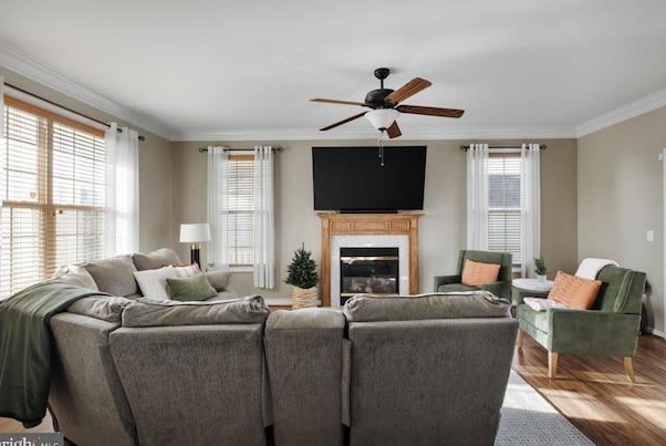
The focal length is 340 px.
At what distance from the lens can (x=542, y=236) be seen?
16.5 feet

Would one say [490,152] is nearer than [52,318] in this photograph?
No

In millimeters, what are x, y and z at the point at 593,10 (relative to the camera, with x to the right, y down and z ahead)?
(1715, -1398, 2175)

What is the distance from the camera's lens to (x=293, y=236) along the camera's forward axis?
5251 millimetres

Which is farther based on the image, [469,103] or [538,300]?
[469,103]

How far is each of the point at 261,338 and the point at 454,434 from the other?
106 centimetres

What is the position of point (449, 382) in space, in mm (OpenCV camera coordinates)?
(544, 740, 1562)

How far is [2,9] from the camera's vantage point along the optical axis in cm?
226

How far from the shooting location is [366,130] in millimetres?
5033

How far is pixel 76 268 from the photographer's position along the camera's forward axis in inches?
111

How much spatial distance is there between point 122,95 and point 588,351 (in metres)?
5.18

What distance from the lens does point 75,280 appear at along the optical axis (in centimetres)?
256

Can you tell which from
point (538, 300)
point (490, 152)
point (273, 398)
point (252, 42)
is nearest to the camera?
point (273, 398)

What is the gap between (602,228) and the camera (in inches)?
178

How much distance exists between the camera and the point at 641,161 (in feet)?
12.9

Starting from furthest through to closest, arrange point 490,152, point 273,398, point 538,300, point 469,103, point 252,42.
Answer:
point 490,152, point 469,103, point 538,300, point 252,42, point 273,398

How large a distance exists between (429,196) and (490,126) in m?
1.34

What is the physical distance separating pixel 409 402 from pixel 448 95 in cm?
322

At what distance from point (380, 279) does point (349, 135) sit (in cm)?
225

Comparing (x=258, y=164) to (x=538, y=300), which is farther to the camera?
(x=258, y=164)

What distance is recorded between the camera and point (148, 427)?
161 cm

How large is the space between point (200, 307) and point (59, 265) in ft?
8.86

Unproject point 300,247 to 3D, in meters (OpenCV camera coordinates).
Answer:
(-0.50, 0.37, 5.24)
